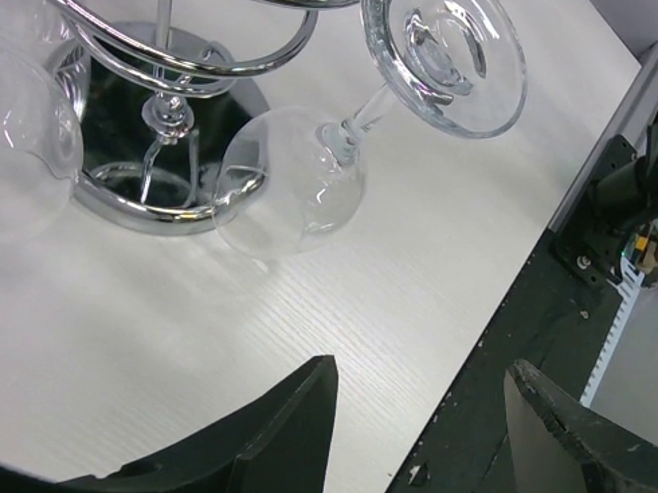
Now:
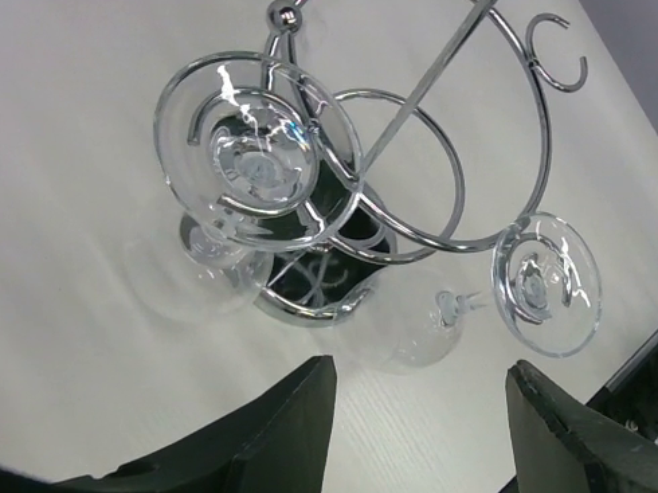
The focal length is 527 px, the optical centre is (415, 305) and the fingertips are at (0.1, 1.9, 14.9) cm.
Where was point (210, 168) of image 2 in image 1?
out of view
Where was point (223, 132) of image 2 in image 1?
out of view
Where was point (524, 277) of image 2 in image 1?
[415, 46]
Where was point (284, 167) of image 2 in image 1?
out of view
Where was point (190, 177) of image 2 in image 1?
out of view
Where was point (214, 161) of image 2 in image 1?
out of view
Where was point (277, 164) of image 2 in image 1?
out of view
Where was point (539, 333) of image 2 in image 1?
[452, 110]
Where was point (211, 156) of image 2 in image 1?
out of view
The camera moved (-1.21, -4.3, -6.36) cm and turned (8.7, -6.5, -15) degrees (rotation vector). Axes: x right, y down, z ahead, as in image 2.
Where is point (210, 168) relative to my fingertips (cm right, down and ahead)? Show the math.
Same point in image 1: out of view, so can't triangulate
Depth by eye ~ 16.8 cm
Right of the camera = (x - centre x) * depth / focal length = (210 - 415) * 16.8 / 527 = -6.5 cm
Down from the camera = (y - centre y) * depth / focal length = (168 - 305) * 16.8 / 527 = -4.4 cm
Offset = (right, down, depth) - fingertips = (-6.5, -4.4, 16.8) - (0.1, 1.9, 14.9) = (-6.6, -6.3, 1.9) cm
Between the fingers? no
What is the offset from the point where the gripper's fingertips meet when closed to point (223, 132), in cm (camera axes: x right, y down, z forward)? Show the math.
Same point in image 1: out of view, so can't triangulate
Depth by eye ~ 17.1 cm
Right of the camera = (x - centre x) * depth / focal length = (223 - 415) * 17.1 / 527 = -6.2 cm
Down from the camera = (y - centre y) * depth / focal length = (132 - 305) * 17.1 / 527 = -5.6 cm
Offset = (right, down, depth) - fingertips = (-6.2, -5.6, 17.1) - (0.1, 1.9, 14.9) = (-6.3, -7.5, 2.2) cm
Between the fingers? no
